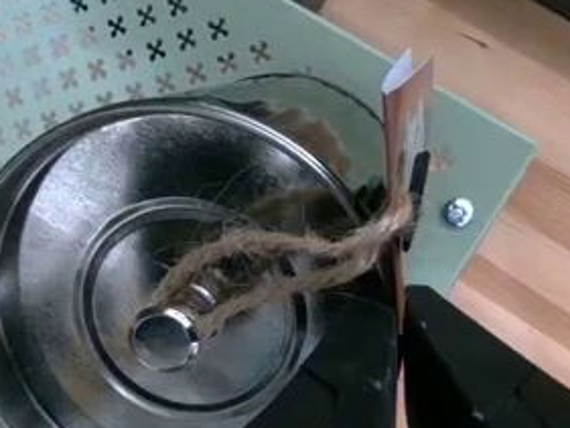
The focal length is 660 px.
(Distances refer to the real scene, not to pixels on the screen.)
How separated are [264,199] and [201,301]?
2.6 cm

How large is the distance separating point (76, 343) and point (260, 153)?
0.203 ft

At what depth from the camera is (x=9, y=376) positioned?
0.518 ft

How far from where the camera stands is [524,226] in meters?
0.330

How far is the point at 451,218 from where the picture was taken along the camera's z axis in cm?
19.5

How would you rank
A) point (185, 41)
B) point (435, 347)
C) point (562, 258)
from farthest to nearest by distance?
point (562, 258) → point (185, 41) → point (435, 347)

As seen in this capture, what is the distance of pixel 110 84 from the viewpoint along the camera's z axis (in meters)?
0.223

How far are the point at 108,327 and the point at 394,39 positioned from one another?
241mm

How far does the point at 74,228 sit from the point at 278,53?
0.087 meters

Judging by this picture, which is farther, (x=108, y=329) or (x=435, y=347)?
(x=108, y=329)

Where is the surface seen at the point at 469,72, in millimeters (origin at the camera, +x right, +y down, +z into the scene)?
(95, -73, 330)

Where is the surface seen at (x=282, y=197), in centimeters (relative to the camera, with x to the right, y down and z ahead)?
(0.0, -0.4, 14.1)

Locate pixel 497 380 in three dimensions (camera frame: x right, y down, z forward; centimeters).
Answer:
(2.3, 1.8, 7.0)

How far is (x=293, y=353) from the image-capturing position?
13.4 centimetres

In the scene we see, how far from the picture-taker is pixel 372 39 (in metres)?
0.343

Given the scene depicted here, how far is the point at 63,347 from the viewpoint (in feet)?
0.515

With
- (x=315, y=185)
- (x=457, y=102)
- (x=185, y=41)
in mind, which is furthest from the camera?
(x=185, y=41)

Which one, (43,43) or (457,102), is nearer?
(457,102)

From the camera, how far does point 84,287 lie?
0.505 ft

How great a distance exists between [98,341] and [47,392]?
1.9cm

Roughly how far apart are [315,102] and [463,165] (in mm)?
49

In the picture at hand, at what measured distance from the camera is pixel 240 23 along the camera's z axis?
207mm

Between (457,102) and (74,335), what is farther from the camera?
(457,102)
